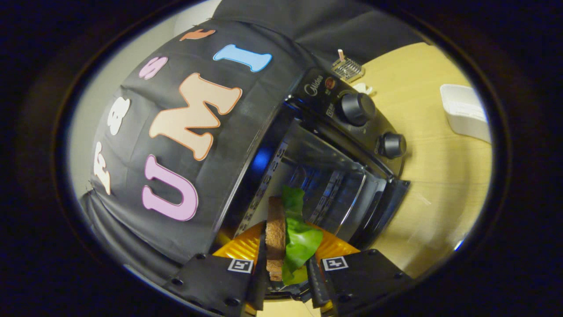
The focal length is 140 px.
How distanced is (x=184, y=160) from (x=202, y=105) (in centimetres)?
25.6

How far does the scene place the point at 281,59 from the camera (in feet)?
1.708

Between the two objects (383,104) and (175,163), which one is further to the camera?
(175,163)

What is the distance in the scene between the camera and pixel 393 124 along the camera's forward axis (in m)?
0.212

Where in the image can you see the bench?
[440, 176]

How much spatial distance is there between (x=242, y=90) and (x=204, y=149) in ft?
1.006

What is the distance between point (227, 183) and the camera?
527 millimetres

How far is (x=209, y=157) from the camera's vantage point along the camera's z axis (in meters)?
0.493

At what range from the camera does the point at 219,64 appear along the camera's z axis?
0.449m

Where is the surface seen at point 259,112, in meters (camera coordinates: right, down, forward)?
(-0.101, -0.232, 0.529)

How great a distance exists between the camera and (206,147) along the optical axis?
1.585 feet

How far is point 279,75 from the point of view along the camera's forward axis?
0.531 meters

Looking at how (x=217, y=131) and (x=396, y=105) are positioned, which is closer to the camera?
(x=396, y=105)

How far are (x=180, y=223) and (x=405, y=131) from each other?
0.842 m

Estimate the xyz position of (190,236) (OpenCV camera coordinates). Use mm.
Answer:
(-450, 392, 491)

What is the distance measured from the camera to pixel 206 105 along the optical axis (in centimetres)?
46.2

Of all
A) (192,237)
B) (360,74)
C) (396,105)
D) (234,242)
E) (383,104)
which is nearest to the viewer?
(234,242)

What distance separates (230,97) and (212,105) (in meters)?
0.079

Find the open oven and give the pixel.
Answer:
(325, 176)
